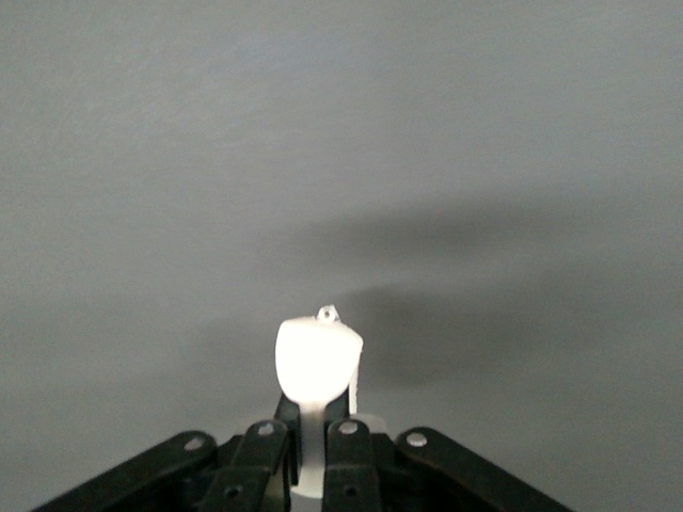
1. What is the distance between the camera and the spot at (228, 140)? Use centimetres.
22.9 cm.
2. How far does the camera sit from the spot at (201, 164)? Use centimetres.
23.2 cm.
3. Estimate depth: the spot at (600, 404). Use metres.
0.273 m.
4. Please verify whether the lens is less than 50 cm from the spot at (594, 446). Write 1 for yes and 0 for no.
1
